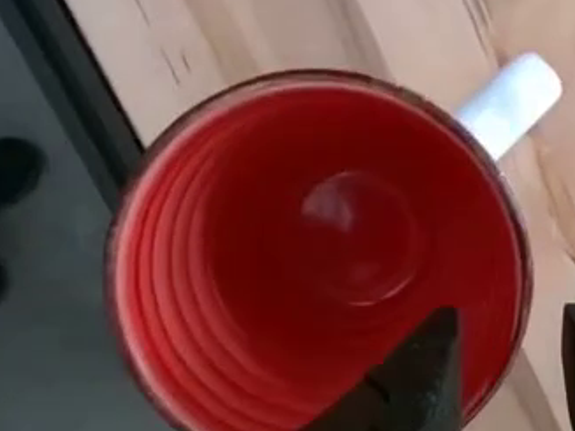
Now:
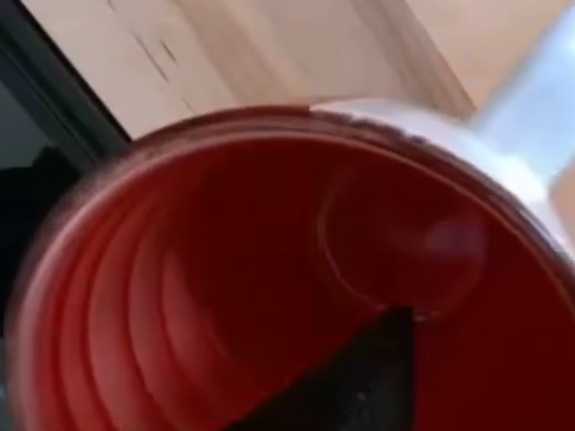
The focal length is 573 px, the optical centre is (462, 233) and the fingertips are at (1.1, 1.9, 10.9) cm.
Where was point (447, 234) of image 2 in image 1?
[400, 225]
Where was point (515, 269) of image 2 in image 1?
[462, 257]
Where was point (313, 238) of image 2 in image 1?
[299, 224]
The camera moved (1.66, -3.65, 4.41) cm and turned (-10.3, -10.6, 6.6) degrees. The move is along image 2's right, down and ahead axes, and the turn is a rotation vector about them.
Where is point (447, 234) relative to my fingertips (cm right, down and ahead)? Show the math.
Same point in image 1: (400, 225)
Lens distortion: small
Without the rotation = (400, 225) rotated by (10.3, 10.6, -6.6) degrees = (500, 122)
Disparity in y = 122 - 234 = -112 px
Pixels from centre = 122 - 233 = -111 px
Depth = (focal length * move down - pixels from centre * move ahead) / disparity = (573 * (-3.65) - (-111) * 4.41) / (-112) = (-2091.45 - (-489.51)) / (-112) = -1601.94 / (-112) = 14.3 cm
Right of the camera = (x - centre x) * depth / focal length = (447 - 462) * 14.3 / 573 = -0.4 cm
Down from the camera = (y - centre y) * depth / focal length = (234 - 233) * 14.3 / 573 = 0.0 cm
Offset = (right, down, depth) - fingertips = (-0.4, 0.0, 14.3) - (1.1, 1.9, 10.9) = (-1.5, -1.9, 3.4) cm
Between the fingers? no
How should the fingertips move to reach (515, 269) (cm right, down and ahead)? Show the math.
Same point in image 1: (462, 257)
Lens distortion: small
Without the rotation = (462, 257) rotated by (10.3, 10.6, -6.6) degrees = (567, 146)
Disparity in y = 146 - 269 = -123 px
Pixels from centre = 146 - 233 = -87 px
Depth = (focal length * move down - pixels from centre * move ahead) / disparity = (573 * (-3.65) - (-87) * 4.41) / (-123) = (-2091.45 - (-383.67)) / (-123) = -1707.78 / (-123) = 13.9 cm
Right of the camera = (x - centre x) * depth / focal length = (515 - 462) * 13.9 / 573 = 1.3 cm
Down from the camera = (y - centre y) * depth / focal length = (269 - 233) * 13.9 / 573 = 0.9 cm
Offset = (right, down, depth) - fingertips = (1.3, 0.9, 13.9) - (1.1, 1.9, 10.9) = (0.2, -1.0, 3.0) cm
Between the fingers? no
